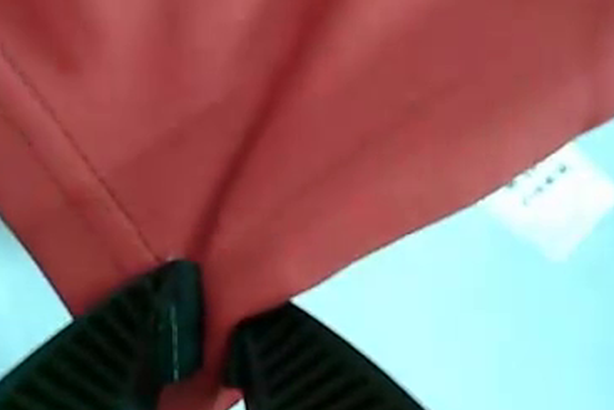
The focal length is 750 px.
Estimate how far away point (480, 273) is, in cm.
17.3
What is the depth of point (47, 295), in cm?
17.3
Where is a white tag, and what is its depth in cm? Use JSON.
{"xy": [554, 199], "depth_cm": 16.5}
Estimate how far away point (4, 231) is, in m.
0.165
